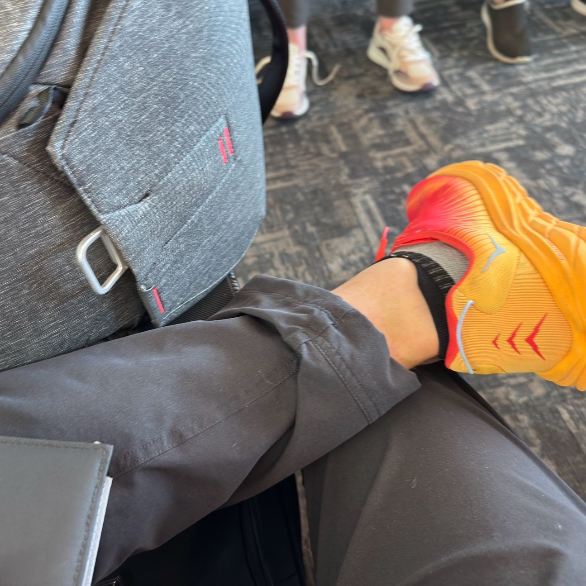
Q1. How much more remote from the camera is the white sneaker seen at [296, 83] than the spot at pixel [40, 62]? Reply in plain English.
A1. Compared with the spot at pixel [40, 62], the white sneaker seen at [296, 83] is farther from the lens by 736 mm.

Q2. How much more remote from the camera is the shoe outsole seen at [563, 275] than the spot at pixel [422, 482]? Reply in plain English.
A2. Compared with the spot at pixel [422, 482], the shoe outsole seen at [563, 275] is farther from the lens by 148 mm.

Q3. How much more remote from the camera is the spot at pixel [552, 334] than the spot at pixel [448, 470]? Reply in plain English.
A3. Compared with the spot at pixel [448, 470], the spot at pixel [552, 334] is farther from the lens by 143 mm.

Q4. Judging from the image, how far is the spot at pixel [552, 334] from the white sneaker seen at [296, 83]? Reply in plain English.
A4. The distance of the spot at pixel [552, 334] from the white sneaker seen at [296, 83] is about 744 mm.

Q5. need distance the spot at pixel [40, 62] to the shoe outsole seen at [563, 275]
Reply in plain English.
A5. The vector from the spot at pixel [40, 62] to the shoe outsole seen at [563, 275] has a length of 563 mm.

